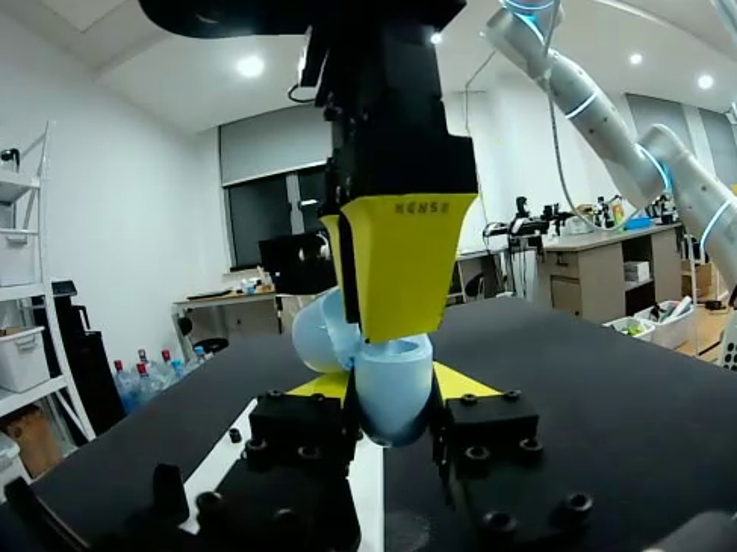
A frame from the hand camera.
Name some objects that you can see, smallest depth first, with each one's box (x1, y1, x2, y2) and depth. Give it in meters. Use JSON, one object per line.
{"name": "clear plastic bottle", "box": [138, 363, 163, 405], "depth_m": 1.221}
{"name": "wooden desk", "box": [539, 224, 681, 322], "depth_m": 1.548}
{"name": "black monitor", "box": [259, 233, 336, 295], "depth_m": 1.968}
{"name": "wooden desk", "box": [171, 290, 280, 361], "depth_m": 2.145}

